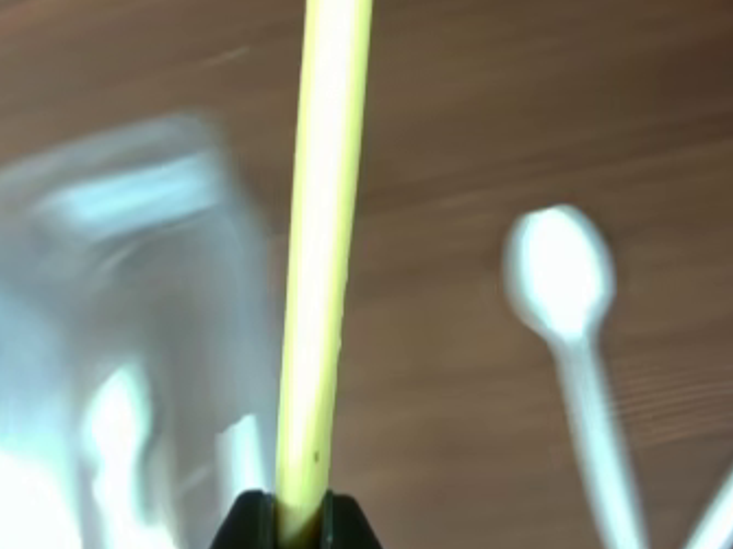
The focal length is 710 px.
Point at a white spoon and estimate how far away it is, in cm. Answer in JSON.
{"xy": [556, 254], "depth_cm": 36.5}
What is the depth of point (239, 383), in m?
0.394
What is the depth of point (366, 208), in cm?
40.4
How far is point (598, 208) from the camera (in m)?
0.370
